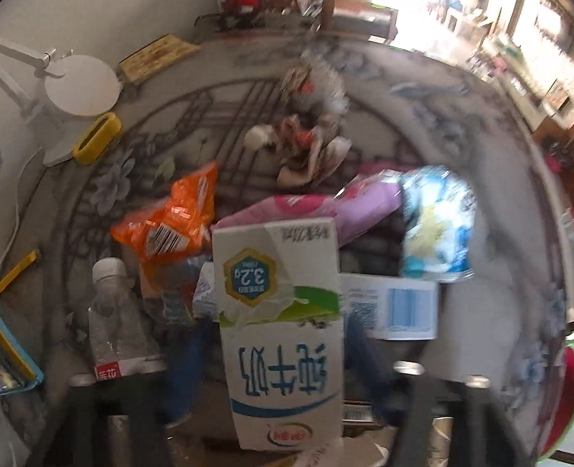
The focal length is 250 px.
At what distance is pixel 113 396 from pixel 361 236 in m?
0.195

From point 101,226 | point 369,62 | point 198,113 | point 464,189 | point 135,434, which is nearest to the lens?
point 135,434

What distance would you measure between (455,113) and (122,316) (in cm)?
45.1

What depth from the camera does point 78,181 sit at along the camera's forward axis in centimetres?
25.2

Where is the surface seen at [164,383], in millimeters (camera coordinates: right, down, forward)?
(-42, 50, 67)

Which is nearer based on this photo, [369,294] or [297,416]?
[297,416]

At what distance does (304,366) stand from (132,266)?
18.8cm

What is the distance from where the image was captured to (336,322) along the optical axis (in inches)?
3.35

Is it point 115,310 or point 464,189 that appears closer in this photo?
point 115,310

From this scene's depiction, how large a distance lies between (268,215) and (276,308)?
79 millimetres

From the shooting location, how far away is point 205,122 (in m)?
0.268

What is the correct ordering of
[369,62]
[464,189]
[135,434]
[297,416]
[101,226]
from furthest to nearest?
[369,62] > [101,226] > [464,189] > [297,416] > [135,434]

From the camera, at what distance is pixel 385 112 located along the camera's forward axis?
26.7 centimetres

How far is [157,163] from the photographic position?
0.246m

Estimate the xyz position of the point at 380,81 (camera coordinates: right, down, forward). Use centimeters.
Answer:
(13.7, -22.6, 30.0)

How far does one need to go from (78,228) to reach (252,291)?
268 millimetres

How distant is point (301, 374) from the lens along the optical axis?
0.082 meters

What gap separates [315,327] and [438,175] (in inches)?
6.00

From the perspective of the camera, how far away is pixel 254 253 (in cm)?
9.1

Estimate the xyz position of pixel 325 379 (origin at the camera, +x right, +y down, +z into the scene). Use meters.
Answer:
(0.015, 0.054, 0.082)

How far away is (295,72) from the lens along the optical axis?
22.6 cm

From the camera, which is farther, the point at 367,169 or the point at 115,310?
the point at 367,169

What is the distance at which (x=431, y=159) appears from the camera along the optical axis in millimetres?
235
